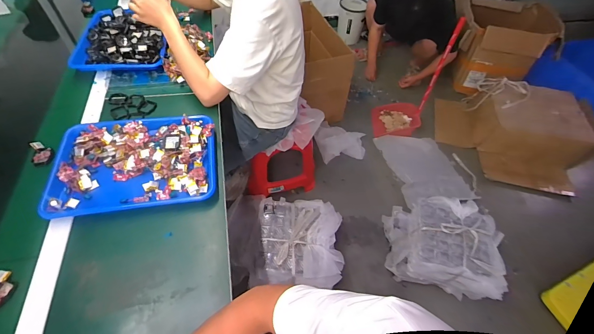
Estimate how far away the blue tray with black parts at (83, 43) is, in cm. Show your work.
Opposite edges: (71, 52), (165, 50)
Real size ≈ 29.6 cm
Size in the image = sqrt((165 - 71)^2 + (52 - 50)^2) = 94 px
Focal length ≈ 290 px
Distance from the camera = focal length * real size / size in the image = 290 * 29.6 / 94 = 91.3 cm
